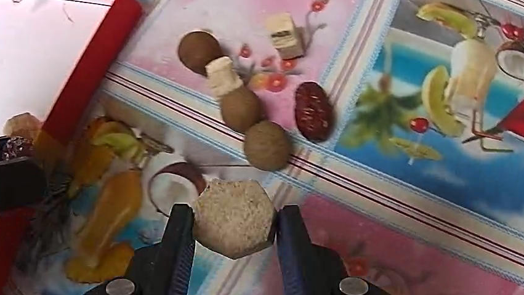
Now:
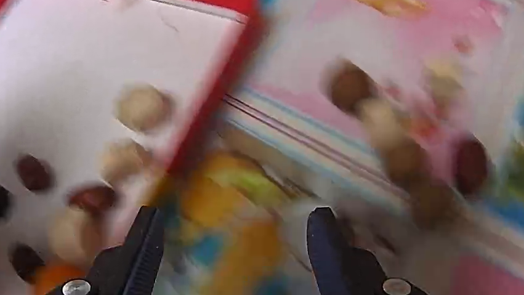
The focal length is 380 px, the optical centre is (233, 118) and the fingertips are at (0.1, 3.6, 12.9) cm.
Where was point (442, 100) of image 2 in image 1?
[292, 55]
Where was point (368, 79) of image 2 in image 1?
[223, 44]
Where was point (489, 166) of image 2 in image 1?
[332, 110]
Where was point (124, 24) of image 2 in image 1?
[34, 21]
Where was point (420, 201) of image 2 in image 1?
[257, 145]
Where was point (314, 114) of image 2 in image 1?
[173, 79]
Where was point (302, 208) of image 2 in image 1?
[159, 160]
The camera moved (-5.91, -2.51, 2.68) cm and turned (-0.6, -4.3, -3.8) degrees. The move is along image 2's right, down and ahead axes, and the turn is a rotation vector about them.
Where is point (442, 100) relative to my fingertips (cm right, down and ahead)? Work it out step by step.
Same point in image 1: (292, 55)
Lens distortion: too large to triangulate
Depth ≈ 17.6 cm
Right of the camera ≈ 10.9 cm
Down from the camera ≈ -0.9 cm
Offset = (right, down, depth) − fingertips = (10.9, -0.9, 17.6) − (0.1, 3.6, 12.9) = (10.8, -4.5, 4.7) cm
If I closed now, would that point be between the fingertips? no
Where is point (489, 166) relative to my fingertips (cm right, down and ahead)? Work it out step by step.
Same point in image 1: (332, 110)
Lens distortion: too large to triangulate
Depth ≈ 14.3 cm
Right of the camera ≈ 11.6 cm
Down from the camera ≈ 2.2 cm
Offset = (right, down, depth) − fingertips = (11.6, 2.2, 14.3) − (0.1, 3.6, 12.9) = (11.5, -1.4, 1.4) cm
If I closed now, would that point be between the fingertips? no
